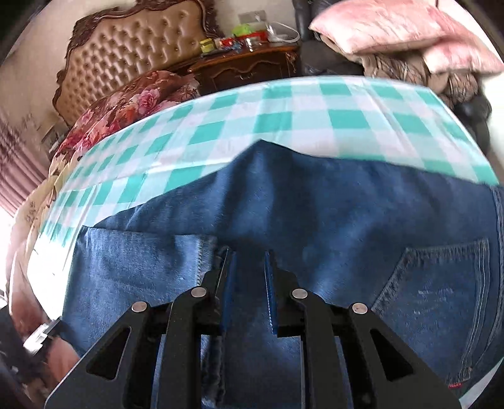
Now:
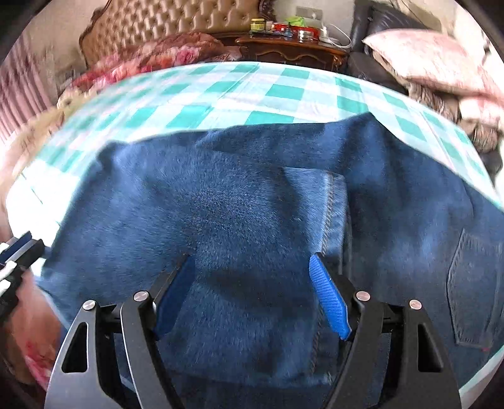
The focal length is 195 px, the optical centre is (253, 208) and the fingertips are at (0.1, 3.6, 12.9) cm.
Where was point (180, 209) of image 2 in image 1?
[120, 279]
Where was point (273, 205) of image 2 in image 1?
[166, 271]
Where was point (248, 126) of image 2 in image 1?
[158, 197]
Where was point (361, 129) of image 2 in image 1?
[248, 167]
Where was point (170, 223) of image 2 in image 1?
[117, 289]
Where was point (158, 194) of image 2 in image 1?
[110, 269]
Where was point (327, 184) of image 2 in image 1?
[198, 247]
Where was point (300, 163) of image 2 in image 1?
[190, 225]
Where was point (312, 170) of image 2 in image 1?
[190, 236]
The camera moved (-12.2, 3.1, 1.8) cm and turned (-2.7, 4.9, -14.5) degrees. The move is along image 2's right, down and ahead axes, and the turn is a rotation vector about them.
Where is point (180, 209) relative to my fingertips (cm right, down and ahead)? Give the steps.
In image 1: (120, 279)
Lens distortion: too large to triangulate
Depth ≈ 14.3 cm
Right of the camera ≈ -5.6 cm
Down from the camera ≈ 0.1 cm
From the fingertips = (right, down, depth) - fingertips = (-5.6, 0.1, 14.3) - (0.1, 3.6, 12.9) = (-5.7, -3.5, 1.4) cm
Between the fingers? no
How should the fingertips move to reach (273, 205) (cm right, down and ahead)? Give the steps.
In image 1: (166, 271)
Lens distortion: too large to triangulate
Depth ≈ 14.0 cm
Right of the camera = (x - centre x) * depth / focal length = (273 - 253) * 14.0 / 195 = 1.4 cm
Down from the camera = (y - centre y) * depth / focal length = (205 - 208) * 14.0 / 195 = -0.2 cm
From the fingertips = (right, down, depth) - fingertips = (1.4, -0.2, 14.0) - (0.1, 3.6, 12.9) = (1.3, -3.8, 1.1) cm
Between the fingers? no
